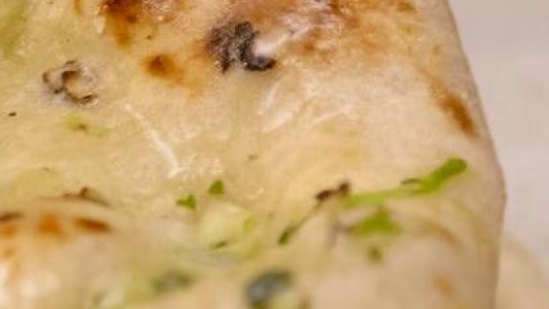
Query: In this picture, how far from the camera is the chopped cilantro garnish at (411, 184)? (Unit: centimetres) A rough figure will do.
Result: 44 centimeters
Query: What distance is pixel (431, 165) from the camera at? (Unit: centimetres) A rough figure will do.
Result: 44 centimeters
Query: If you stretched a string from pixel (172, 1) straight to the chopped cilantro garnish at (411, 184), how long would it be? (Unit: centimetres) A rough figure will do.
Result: 6 centimeters
